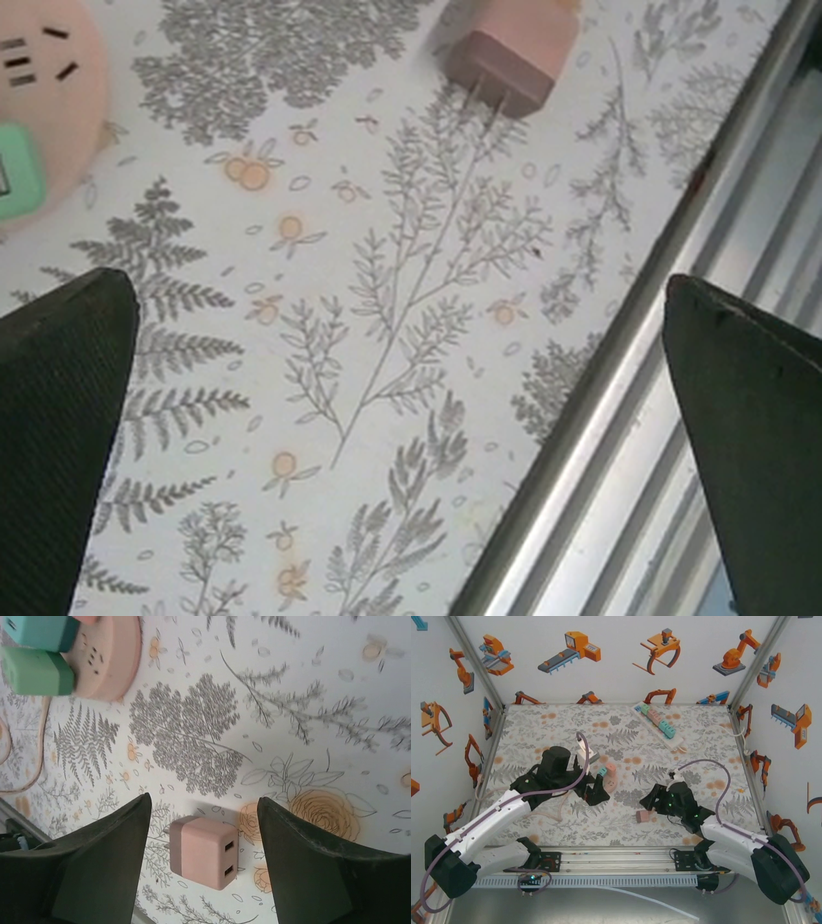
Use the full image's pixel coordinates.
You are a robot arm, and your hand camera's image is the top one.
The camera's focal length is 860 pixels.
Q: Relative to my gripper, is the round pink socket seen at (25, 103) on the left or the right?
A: Left
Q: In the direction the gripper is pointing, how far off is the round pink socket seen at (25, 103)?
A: Around 11.7 centimetres
